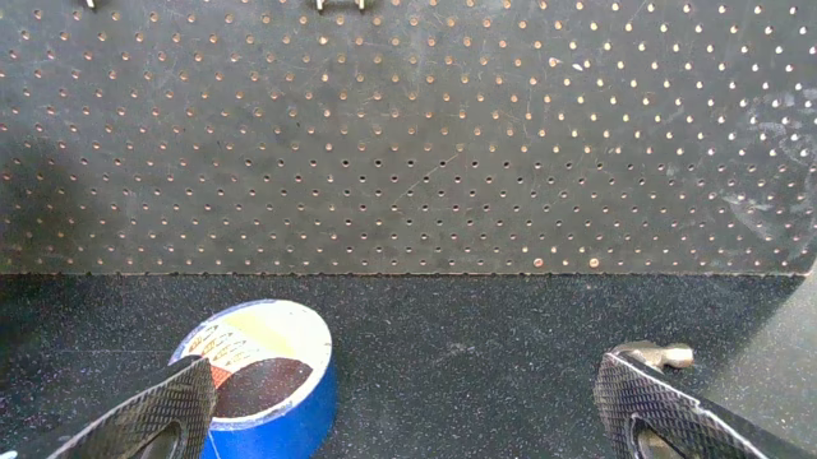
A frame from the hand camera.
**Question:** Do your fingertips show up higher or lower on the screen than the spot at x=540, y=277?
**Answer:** Lower.

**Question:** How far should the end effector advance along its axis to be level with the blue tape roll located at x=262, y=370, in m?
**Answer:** Approx. 0.125 m.

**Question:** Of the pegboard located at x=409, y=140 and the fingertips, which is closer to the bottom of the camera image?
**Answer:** The fingertips.

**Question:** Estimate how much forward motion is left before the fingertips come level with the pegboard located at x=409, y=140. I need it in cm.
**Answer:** Approx. 24.5 cm.

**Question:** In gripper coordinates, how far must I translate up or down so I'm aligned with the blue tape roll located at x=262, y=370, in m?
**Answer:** 0.137 m down.

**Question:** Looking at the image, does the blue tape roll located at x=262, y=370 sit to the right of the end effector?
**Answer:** Nope.

